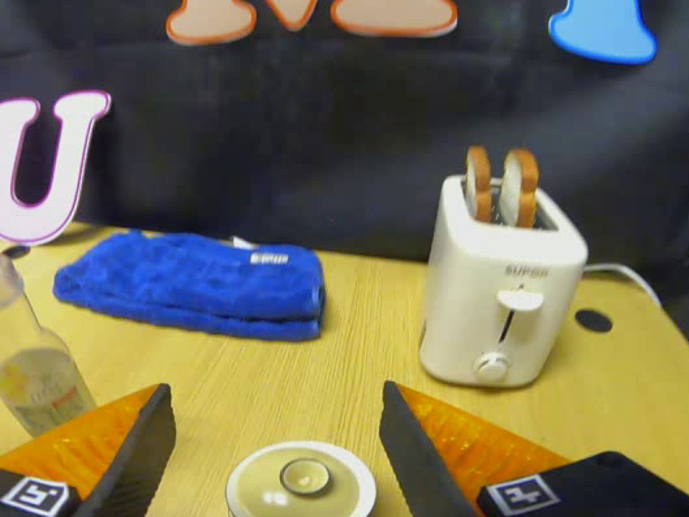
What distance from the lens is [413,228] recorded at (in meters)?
0.61

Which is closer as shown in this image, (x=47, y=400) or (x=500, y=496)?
(x=500, y=496)

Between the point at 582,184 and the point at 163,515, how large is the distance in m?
0.63

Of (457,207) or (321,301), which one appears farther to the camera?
(321,301)

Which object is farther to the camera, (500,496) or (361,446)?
(361,446)

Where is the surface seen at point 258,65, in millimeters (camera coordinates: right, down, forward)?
(-112, -301, 513)

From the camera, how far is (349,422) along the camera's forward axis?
339 millimetres

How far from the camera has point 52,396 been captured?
0.19 metres

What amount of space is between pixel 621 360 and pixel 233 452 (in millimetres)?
429

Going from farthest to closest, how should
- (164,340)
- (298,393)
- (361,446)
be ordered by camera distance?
1. (164,340)
2. (298,393)
3. (361,446)

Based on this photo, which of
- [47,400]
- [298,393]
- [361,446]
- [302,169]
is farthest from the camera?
[302,169]

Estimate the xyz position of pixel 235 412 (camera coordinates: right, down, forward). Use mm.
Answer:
(-91, 156, 338)

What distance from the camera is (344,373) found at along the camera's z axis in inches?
15.75

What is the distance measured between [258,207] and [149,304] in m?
0.26

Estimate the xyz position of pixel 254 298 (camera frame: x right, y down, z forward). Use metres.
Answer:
(-0.096, 0.051, 0.444)

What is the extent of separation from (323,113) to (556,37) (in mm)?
354

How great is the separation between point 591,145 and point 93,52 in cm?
76.8

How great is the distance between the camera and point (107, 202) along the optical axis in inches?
25.85

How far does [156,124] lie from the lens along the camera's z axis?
1.849 feet

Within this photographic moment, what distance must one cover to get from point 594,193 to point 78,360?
692mm

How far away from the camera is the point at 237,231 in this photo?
2.166 feet

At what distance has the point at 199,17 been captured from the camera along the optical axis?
1.520ft

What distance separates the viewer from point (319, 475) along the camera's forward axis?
215mm
